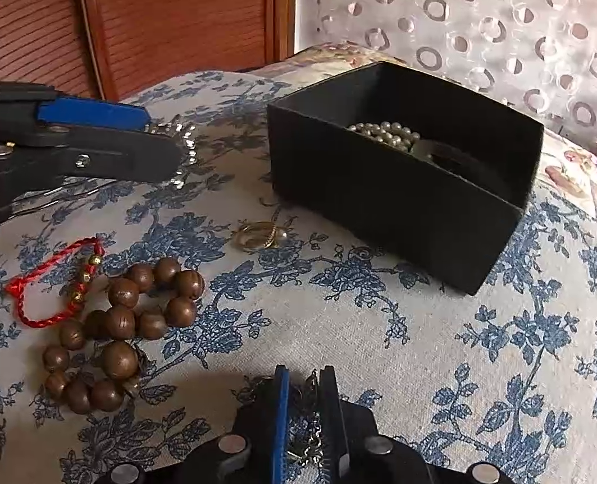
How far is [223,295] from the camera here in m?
0.151

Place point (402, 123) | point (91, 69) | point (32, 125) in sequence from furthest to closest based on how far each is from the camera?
point (91, 69) > point (402, 123) > point (32, 125)

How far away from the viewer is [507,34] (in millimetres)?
1335

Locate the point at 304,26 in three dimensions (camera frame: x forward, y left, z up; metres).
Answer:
(1.975, -0.030, 1.442)

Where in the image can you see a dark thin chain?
(308, 442)

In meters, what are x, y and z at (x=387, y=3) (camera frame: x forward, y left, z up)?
(1.604, -0.494, 1.407)

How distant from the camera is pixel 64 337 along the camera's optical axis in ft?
0.401

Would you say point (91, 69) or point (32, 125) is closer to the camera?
point (32, 125)

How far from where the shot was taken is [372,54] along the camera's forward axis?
122.5 cm

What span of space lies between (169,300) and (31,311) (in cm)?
8.8

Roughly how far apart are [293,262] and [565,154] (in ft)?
3.853

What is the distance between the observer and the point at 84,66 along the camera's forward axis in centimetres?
67.5

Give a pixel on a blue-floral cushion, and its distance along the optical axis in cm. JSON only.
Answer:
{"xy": [504, 373], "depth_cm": 12.2}

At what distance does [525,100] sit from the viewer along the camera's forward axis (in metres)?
1.496

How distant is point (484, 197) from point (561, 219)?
141mm

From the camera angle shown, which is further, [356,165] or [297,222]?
[297,222]

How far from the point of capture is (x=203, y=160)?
230 millimetres

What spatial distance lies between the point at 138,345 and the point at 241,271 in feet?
0.191

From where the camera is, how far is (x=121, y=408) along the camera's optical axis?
0.113 m
